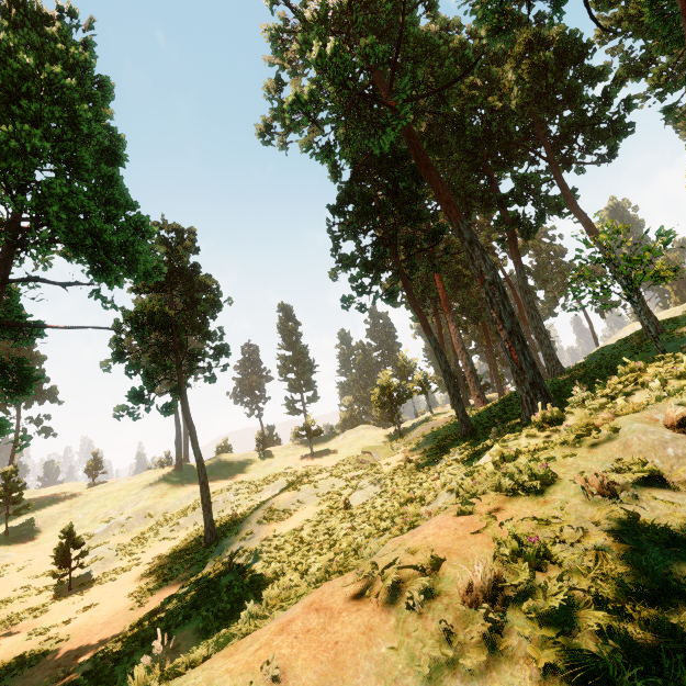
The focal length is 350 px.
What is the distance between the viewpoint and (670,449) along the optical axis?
368 cm

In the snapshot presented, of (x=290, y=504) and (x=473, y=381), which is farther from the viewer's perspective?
(x=473, y=381)

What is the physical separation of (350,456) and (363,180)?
27100 millimetres

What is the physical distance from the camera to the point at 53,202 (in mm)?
13083

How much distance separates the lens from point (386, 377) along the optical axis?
137 ft

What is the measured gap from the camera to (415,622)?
98.7 inches

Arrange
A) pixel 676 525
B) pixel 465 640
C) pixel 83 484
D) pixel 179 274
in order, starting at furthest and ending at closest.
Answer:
pixel 83 484, pixel 179 274, pixel 676 525, pixel 465 640

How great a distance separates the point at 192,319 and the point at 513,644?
97.4ft

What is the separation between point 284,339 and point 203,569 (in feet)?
147

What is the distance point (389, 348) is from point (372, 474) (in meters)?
55.8

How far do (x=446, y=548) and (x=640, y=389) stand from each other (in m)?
7.98

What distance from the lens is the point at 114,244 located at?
14197 millimetres

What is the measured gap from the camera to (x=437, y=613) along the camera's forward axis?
253cm

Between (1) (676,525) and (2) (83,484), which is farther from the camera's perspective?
(2) (83,484)

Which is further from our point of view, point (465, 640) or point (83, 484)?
point (83, 484)

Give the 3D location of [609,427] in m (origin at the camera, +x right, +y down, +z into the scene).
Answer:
(3.26, 1.03, 4.30)

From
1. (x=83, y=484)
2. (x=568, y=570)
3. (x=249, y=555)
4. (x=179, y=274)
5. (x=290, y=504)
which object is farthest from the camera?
(x=83, y=484)

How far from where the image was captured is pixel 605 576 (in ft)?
8.28

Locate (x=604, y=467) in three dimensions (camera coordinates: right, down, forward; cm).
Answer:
(279, 132, 375)

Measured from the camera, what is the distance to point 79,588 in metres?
20.5

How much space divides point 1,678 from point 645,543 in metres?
20.9

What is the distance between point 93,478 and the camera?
198ft

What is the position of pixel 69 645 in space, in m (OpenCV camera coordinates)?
(-11.03, 12.22, 14.17)
